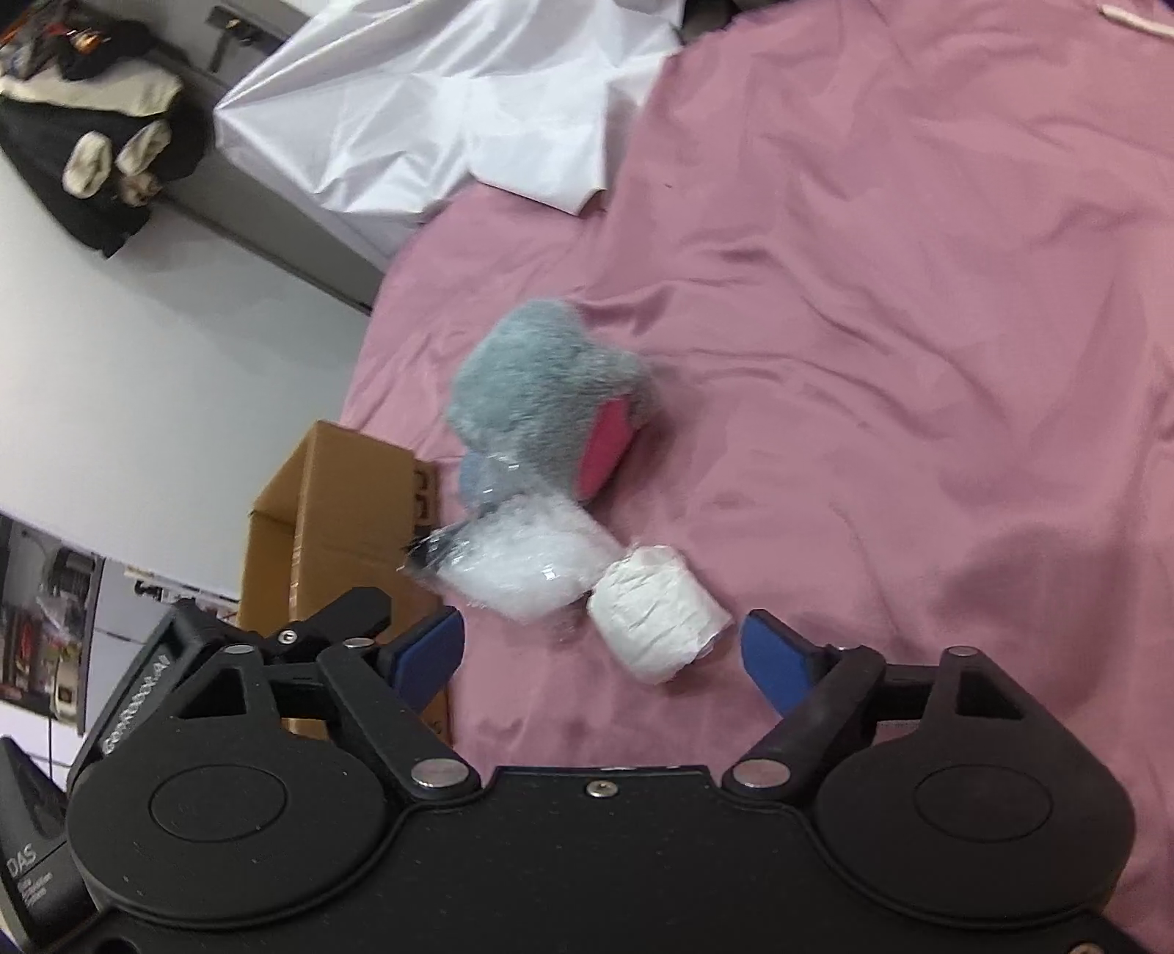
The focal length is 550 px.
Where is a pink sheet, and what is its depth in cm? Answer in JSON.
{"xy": [882, 246], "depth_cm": 18.4}
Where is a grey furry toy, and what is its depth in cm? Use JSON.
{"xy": [552, 402], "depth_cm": 19.4}
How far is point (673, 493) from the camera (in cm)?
22.1
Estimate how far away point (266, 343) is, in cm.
128.4
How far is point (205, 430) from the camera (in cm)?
113.6
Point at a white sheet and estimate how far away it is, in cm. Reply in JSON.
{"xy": [389, 104], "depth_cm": 53.0}
